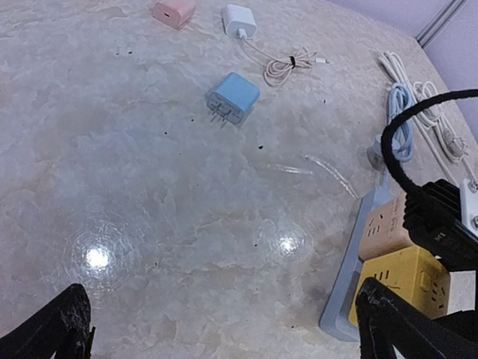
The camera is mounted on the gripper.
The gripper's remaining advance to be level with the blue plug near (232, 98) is 24.8 cm.
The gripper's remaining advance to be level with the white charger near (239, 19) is 37.9 cm.
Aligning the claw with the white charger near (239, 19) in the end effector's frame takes 2.9 cm right and 6.5 cm up.
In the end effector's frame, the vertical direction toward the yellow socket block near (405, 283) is down.
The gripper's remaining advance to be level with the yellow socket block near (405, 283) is 5.7 cm.
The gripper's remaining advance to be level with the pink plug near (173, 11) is 34.9 cm.
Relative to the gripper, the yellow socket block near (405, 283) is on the right.
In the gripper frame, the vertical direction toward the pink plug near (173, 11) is up.
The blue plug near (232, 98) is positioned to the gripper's right.
